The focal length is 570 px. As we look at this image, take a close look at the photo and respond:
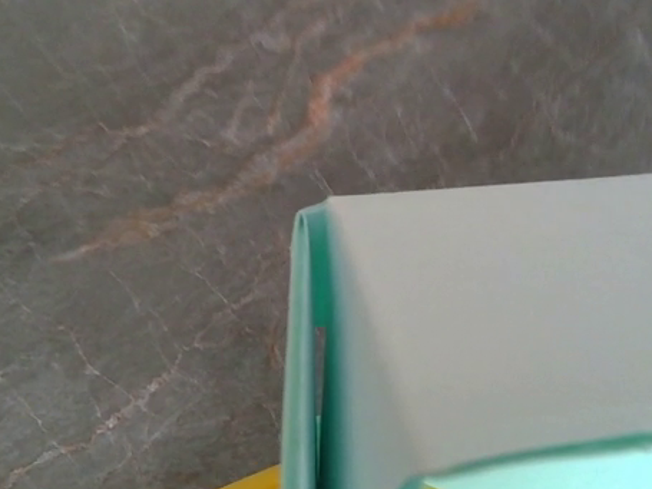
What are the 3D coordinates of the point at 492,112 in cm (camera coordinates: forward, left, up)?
(20.6, -6.0, 4.7)

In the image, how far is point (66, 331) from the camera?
172 millimetres

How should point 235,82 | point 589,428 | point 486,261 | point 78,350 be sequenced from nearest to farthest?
point 589,428
point 486,261
point 78,350
point 235,82

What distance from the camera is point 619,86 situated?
21.5 centimetres

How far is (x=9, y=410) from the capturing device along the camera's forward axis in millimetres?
165

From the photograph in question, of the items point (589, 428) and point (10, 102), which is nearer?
point (589, 428)

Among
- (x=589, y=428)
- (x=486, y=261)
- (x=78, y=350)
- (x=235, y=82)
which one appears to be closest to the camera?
(x=589, y=428)

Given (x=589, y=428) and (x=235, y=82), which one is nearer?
(x=589, y=428)

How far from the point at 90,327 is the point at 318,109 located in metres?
0.104

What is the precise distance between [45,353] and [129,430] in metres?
0.035

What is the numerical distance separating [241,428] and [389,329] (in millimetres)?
111

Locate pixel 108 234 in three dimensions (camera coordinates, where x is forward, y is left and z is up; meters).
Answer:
(0.180, 0.070, 0.003)

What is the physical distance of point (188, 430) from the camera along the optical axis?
0.171 m

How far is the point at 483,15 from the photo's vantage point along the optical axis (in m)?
0.213

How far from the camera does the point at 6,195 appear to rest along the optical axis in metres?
0.178

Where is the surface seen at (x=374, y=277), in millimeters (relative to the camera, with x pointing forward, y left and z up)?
(89, -8, -5)

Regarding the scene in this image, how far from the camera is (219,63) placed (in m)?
0.196

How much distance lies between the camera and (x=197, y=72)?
19.4cm

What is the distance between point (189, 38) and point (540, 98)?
12.7 cm

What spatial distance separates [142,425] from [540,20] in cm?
20.1

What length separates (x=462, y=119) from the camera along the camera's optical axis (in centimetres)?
20.4

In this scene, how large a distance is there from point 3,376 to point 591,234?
165 millimetres
